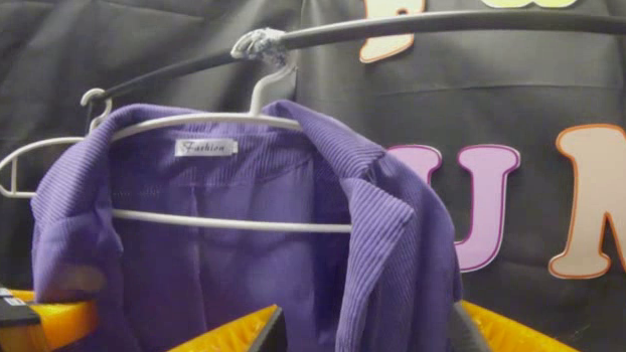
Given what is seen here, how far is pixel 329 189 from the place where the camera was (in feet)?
0.900

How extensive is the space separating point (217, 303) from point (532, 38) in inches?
27.52

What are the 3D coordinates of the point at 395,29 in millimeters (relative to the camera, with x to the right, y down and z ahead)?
(58, -127, 214)

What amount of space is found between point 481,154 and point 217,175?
462mm

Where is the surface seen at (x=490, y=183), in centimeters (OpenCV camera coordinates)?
(31.1, 1.5, 50.2)

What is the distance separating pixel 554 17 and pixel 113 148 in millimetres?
359

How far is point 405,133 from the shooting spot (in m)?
0.674

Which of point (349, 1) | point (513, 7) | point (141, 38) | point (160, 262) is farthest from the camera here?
point (349, 1)

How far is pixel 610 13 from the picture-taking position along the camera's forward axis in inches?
13.17

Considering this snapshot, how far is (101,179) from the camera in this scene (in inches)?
8.37

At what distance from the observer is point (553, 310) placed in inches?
15.33

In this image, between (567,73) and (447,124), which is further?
(447,124)

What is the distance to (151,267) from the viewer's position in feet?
0.796

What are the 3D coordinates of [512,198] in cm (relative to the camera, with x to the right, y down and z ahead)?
(33.8, 4.5, 46.9)

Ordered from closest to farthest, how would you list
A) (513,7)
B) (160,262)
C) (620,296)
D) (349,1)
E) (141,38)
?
(160,262)
(620,296)
(513,7)
(141,38)
(349,1)

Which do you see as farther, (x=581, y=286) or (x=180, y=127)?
(x=581, y=286)

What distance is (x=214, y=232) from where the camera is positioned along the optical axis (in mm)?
265

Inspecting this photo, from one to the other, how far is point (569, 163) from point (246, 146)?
483mm

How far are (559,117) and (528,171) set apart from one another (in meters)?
0.123

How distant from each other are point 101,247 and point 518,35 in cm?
74.3

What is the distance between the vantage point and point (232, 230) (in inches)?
10.49

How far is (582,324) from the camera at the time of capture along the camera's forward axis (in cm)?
34.4
